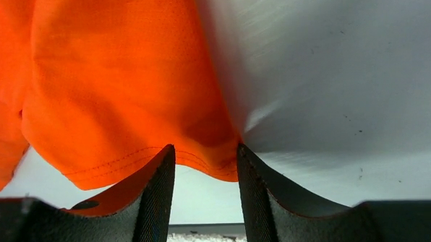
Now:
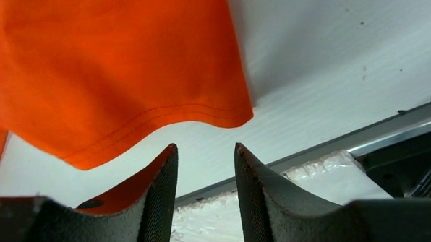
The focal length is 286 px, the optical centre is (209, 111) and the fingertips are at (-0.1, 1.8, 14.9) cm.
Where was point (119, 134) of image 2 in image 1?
[119, 164]
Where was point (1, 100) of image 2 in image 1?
[24, 114]
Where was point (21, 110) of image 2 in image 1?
[38, 126]
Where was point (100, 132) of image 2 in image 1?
[101, 159]
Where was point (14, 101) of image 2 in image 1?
[33, 117]
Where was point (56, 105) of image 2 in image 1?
[68, 127]
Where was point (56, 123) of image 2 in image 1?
[65, 143]
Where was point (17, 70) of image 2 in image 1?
[39, 93]
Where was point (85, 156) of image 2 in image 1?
[85, 177]
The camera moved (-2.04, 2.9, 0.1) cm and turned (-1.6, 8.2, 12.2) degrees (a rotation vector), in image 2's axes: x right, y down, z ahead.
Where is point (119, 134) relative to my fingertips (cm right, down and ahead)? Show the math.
In image 1: (119, 164)
Lens distortion: small
Without the rotation = (119, 164) rotated by (1.6, -8.2, -12.2) degrees = (86, 182)
Shift in y = 182 − 134 = 48 px
Pixels from centre = 182 − 111 = 71 px
Depth = (focal length × move down − pixels from centre × move ahead) ÷ shift = (286 × 2.9 − 71 × 0.1) ÷ 48 = (829.4 − 7.1) ÷ 48 = 822.3 ÷ 48 = 17.1 cm
Right of the camera = (x − centre x) × depth ÷ focal length = (119 − 209) × 17.1 ÷ 286 = -5.4 cm
Down from the camera = (y − centre y) × depth ÷ focal length = (134 − 111) × 17.1 ÷ 286 = 1.4 cm
From the fingertips = (right, down, depth) − fingertips = (-5.4, 1.4, 17.1) − (-0.1, 1.8, 14.9) = (-5.3, -0.4, 2.2) cm
If I closed now, would that point be between the fingertips? no
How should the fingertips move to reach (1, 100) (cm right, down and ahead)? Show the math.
In image 1: (24, 114)
Lens distortion: small
Without the rotation = (24, 114) rotated by (1.6, -8.2, -12.2) degrees = (-35, 154)
Shift in y = 154 − 100 = 54 px
Pixels from centre = 154 − 111 = 43 px
Depth = (focal length × move down − pixels from centre × move ahead) ÷ shift = (286 × 2.9 − 43 × 0.1) ÷ 54 = (829.4 − 4.3) ÷ 54 = 825.1 ÷ 54 = 15.3 cm
Right of the camera ≈ -11.4 cm
Down from the camera ≈ -0.6 cm
From the fingertips = (right, down, depth) − fingertips = (-11.4, -0.6, 15.3) − (-0.1, 1.8, 14.9) = (-11.3, -2.4, 0.4) cm
If I closed now, would that point be between the fingertips? no
